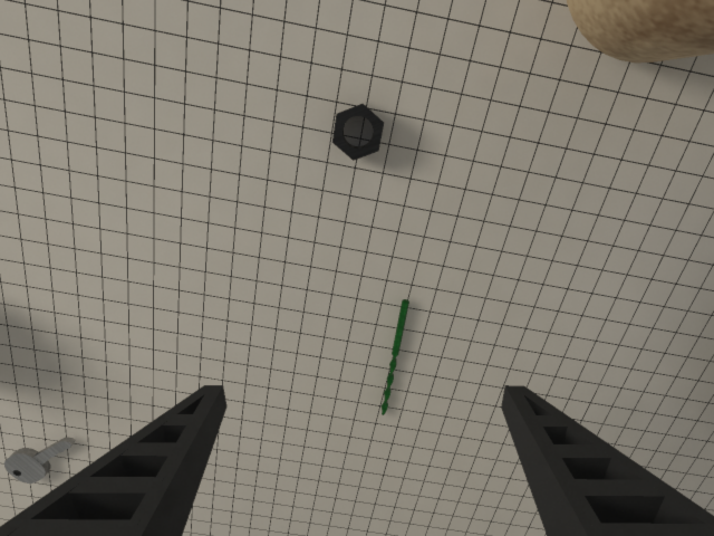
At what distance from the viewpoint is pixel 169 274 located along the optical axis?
0.549 feet

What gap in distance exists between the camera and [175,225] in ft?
0.524

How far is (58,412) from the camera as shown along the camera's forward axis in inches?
7.66

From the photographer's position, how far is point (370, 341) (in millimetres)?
177

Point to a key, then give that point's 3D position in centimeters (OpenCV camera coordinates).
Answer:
(35, 461), at (-15.7, 9.4, 20.1)

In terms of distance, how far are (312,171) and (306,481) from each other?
15.4cm

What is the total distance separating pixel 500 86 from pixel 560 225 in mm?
56

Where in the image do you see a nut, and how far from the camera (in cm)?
(357, 150), 14.0 cm

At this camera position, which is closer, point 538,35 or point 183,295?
point 538,35

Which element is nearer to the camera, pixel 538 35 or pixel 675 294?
pixel 538 35

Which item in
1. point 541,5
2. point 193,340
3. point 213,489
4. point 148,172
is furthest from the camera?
point 213,489

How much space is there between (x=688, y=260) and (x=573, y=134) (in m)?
0.071

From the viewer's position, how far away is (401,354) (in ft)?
0.590

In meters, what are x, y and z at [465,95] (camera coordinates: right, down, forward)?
(0.037, -0.059, 0.141)

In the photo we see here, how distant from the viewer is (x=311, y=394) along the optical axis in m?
0.188

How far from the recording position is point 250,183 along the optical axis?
0.503 feet

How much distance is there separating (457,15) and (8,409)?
0.253 metres

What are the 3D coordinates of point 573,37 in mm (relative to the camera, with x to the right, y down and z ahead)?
(70, -75, 134)

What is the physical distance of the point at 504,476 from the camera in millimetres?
205
